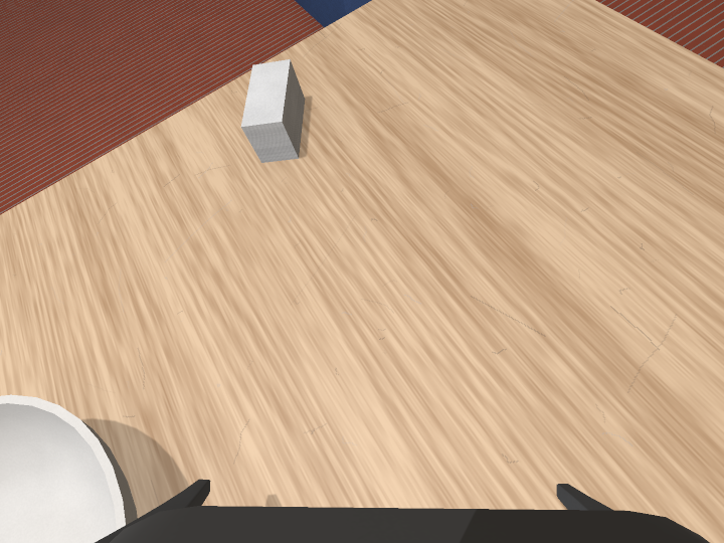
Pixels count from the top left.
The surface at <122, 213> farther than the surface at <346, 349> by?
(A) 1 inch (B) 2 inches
(B)
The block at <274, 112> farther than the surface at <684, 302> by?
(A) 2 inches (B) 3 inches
(A)
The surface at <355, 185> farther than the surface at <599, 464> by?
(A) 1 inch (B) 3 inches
(B)
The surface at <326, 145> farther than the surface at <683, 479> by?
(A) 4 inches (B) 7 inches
(A)
